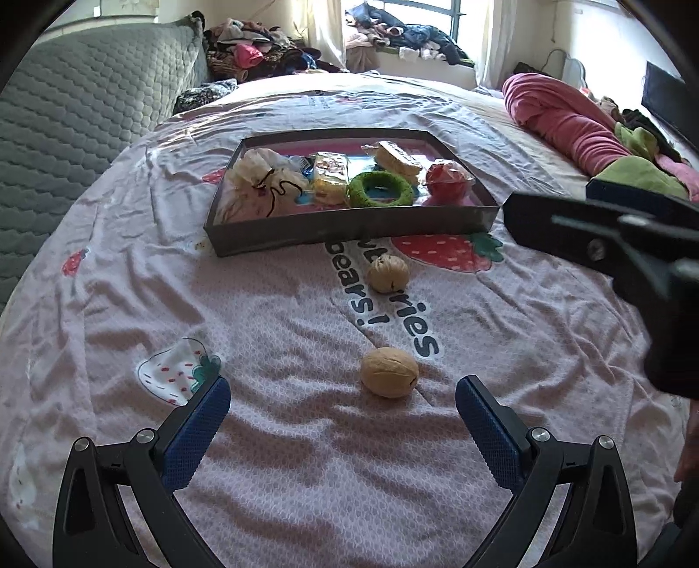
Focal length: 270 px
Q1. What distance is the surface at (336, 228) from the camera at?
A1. 24.3 cm.

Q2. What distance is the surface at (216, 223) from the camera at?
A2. 23.5 cm.

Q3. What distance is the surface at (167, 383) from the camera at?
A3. 15.4 cm.

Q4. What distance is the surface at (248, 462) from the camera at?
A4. 13.0 cm.

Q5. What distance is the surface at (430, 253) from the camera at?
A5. 24.1 cm.

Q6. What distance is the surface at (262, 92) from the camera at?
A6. 79.8 cm.

